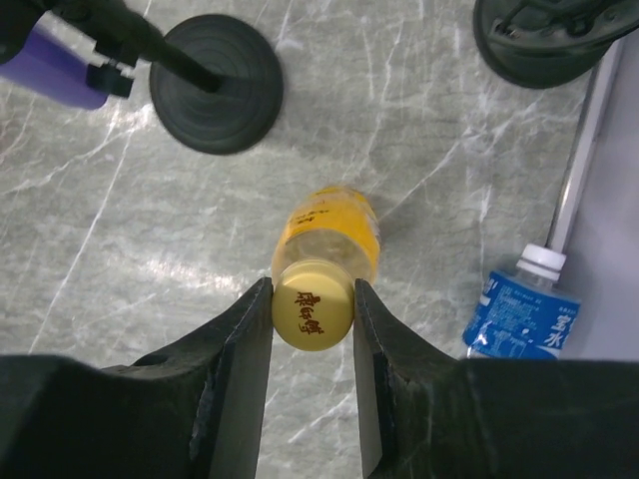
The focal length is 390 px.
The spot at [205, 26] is 0.6 inches above the table.
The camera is 13.7 inches above the table.
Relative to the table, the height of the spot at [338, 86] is 0.0 inches.
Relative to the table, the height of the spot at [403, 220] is 0.0 inches.
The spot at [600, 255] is 1.0 inches above the table.
